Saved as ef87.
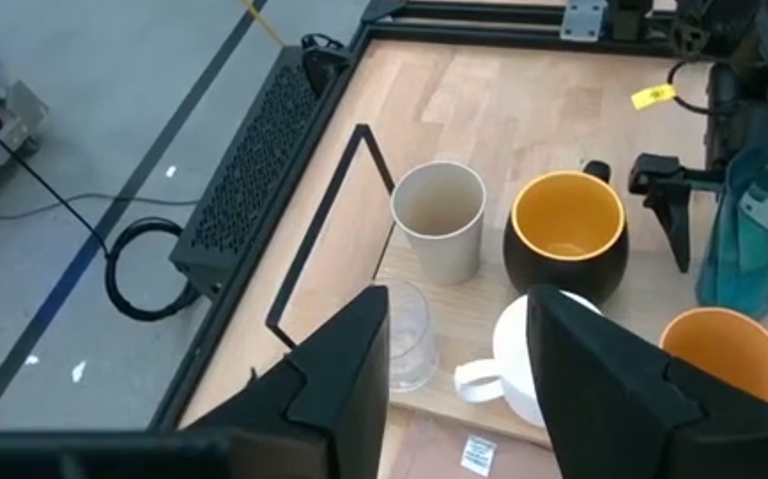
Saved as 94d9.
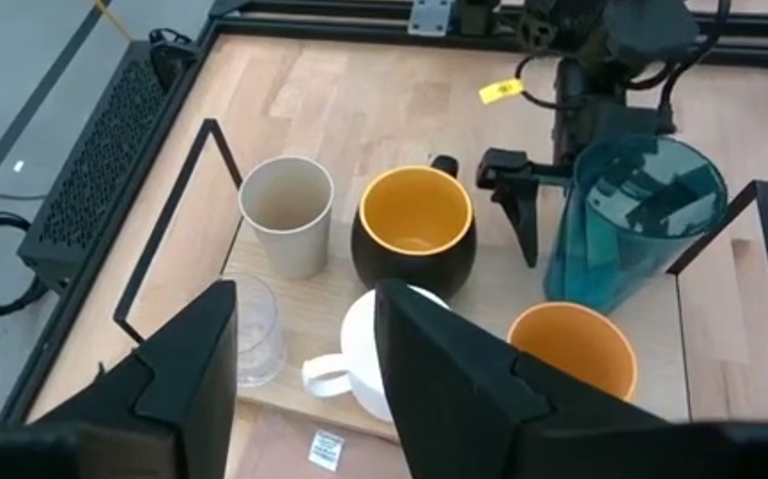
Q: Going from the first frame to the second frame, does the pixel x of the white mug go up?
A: no
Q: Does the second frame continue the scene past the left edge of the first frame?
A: no
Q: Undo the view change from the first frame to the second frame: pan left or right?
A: left
